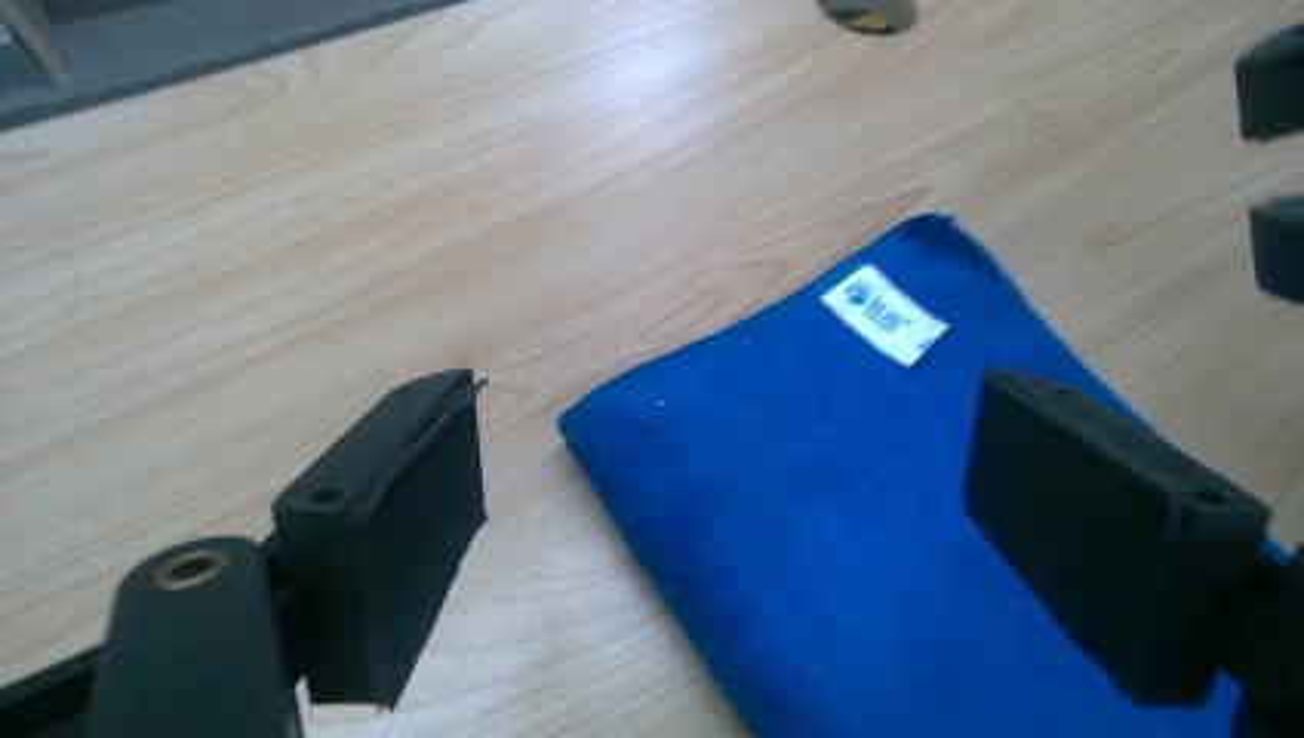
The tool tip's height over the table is 7.9 cm.
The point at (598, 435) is 1.5 cm above the table.
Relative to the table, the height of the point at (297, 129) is 0.0 cm.
